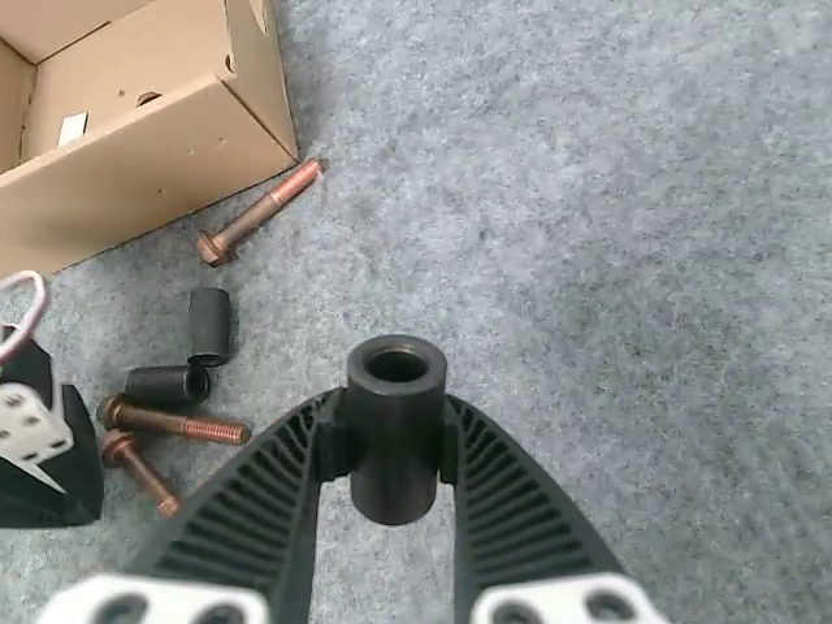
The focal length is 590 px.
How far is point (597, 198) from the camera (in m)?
0.247
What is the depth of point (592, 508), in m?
0.206
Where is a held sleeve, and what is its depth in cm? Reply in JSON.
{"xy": [394, 450], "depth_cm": 11.5}
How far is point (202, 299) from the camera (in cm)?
27.4
